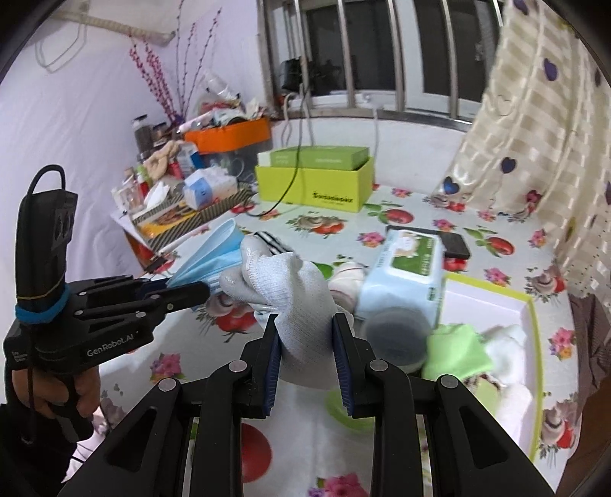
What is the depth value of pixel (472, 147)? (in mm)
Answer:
392 mm
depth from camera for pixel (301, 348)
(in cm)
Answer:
10.2 cm
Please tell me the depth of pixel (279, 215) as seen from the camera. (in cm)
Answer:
52.3 cm
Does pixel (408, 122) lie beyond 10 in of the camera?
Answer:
Yes
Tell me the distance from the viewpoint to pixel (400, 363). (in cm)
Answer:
17.2 cm
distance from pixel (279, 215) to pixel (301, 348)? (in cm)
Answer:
44.8 cm
